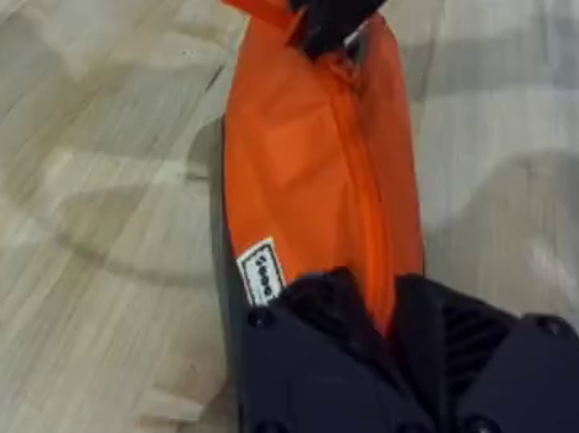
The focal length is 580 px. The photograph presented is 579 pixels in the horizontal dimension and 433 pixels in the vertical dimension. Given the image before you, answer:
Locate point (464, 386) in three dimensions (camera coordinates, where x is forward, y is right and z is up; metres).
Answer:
(0.150, 0.044, -0.043)

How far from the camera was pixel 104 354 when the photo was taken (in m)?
0.24

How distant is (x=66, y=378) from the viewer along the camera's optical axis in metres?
0.23

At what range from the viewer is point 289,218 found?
0.694 ft

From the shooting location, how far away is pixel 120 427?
8.83 inches

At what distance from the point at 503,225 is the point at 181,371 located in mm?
212

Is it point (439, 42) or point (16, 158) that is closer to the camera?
point (16, 158)

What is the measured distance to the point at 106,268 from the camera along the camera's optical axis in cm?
26.8

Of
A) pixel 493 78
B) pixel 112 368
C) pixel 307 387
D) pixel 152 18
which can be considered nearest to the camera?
pixel 307 387

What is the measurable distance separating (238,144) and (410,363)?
0.11 metres

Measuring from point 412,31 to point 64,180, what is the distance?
30.0cm

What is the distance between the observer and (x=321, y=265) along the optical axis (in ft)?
0.66

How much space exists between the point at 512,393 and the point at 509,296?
189mm

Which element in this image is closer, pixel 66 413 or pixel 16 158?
pixel 66 413

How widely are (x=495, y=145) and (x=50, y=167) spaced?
28.2cm

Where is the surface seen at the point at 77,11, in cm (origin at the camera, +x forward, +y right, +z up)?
(38.3, -14.3, 13.8)

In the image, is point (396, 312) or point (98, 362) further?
point (98, 362)

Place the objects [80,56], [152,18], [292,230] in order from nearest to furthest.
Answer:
[292,230], [80,56], [152,18]

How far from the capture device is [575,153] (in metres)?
0.42

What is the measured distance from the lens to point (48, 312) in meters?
0.25

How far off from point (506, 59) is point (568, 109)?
0.198 feet

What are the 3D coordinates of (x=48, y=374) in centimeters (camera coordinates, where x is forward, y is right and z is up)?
(22.9, -10.0, -6.6)

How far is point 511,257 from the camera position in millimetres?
341
